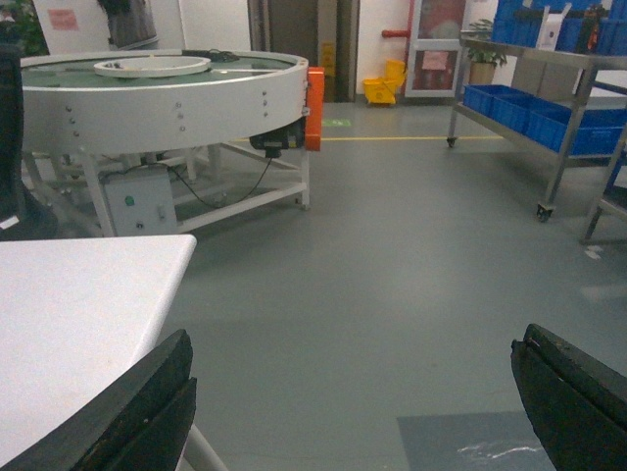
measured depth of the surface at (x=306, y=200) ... 99.2 inches
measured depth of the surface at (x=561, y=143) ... 89.2 inches
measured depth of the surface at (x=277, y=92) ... 71.5 inches
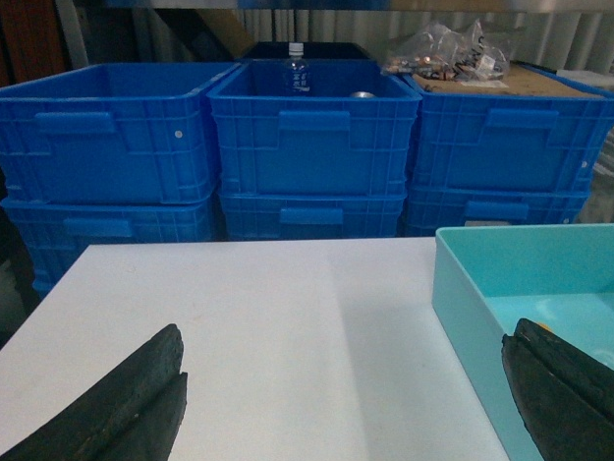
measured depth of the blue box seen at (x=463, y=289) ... 15.2 inches
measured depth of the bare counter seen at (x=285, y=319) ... 18.6 inches
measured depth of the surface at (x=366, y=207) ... 26.1 inches
